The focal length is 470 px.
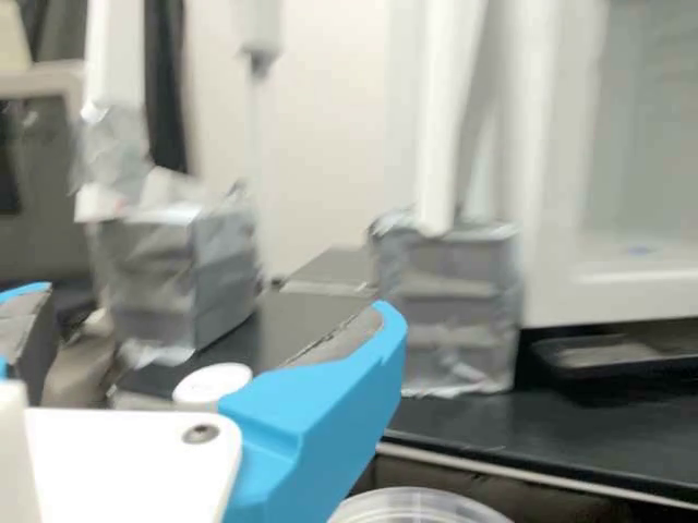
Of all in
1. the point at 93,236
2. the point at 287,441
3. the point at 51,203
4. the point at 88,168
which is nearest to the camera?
the point at 287,441

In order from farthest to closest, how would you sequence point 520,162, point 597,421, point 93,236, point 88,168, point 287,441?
point 93,236 → point 88,168 → point 520,162 → point 597,421 → point 287,441

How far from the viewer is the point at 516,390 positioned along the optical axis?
33.0cm

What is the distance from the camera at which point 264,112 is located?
343 mm

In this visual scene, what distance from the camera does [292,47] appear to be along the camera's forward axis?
1.145 metres

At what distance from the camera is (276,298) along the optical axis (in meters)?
0.538

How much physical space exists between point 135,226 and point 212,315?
9.5 cm

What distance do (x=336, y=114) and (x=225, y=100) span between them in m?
0.313

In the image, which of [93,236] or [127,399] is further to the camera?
[93,236]

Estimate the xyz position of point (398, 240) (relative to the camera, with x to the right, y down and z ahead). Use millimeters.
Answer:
(29, -14, 306)

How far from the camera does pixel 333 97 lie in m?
1.139

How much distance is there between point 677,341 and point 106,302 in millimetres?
463

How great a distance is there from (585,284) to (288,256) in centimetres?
99.7

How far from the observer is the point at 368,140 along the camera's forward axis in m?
1.134

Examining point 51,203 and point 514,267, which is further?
point 51,203

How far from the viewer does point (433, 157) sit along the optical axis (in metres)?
0.304

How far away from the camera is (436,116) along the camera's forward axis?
0.997 feet

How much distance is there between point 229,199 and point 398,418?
0.963 feet

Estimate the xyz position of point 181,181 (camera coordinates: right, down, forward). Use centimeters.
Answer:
(-16.4, -7.6, 45.6)

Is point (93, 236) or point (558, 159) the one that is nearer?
point (558, 159)

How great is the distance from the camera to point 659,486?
0.791 feet

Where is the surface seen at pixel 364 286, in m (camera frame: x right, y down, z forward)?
(0.015, 0.031, 0.583)

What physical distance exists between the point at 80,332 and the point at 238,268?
17.4 cm
